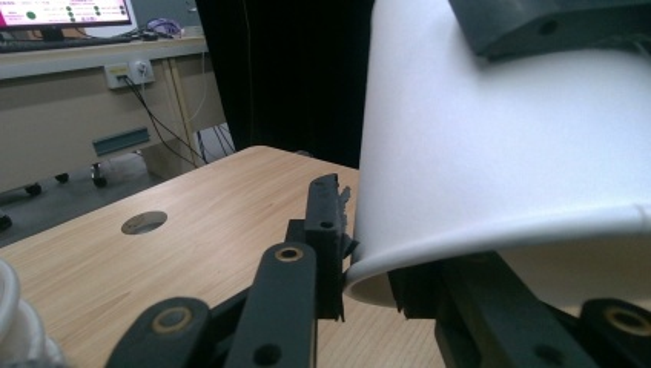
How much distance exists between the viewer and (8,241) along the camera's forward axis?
141.3 centimetres

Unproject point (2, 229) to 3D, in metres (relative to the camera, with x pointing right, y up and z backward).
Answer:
(-1.463, -0.204, -1.497)

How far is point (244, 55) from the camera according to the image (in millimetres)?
1320

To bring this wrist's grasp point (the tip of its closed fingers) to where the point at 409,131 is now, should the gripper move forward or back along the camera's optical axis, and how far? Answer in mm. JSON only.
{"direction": "back", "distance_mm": 23}

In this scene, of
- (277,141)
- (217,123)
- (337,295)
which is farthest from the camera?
(217,123)

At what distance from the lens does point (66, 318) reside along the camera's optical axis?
0.874ft

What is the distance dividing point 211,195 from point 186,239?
0.318ft

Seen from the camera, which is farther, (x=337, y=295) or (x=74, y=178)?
(x=74, y=178)

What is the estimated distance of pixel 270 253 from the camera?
7.2cm

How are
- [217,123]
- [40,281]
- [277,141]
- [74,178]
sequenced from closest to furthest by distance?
[40,281]
[277,141]
[217,123]
[74,178]

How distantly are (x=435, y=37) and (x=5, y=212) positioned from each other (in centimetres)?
223.5

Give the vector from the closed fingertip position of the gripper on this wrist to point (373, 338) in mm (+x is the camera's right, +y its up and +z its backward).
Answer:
(24, -107, -123)

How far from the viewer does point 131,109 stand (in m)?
1.365

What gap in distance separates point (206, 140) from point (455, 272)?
6.043 feet

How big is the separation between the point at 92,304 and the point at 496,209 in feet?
1.069

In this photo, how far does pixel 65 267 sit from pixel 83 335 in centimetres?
10.6

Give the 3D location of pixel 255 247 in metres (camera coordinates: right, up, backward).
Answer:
(-0.071, -0.064, -0.334)

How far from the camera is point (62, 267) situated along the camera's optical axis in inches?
12.70

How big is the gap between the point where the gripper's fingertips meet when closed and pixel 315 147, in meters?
1.412

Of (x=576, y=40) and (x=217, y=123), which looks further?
(x=217, y=123)

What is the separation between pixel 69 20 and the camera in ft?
4.677

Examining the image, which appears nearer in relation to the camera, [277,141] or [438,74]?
[438,74]

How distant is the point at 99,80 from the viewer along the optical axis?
1.246 metres

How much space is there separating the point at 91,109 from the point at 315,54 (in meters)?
0.882

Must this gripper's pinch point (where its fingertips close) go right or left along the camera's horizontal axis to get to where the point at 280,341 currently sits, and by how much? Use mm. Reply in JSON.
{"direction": "left", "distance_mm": 17}

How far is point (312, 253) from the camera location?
0.072 m

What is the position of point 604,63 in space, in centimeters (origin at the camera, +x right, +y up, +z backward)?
(5.6, 2.4, -6.6)
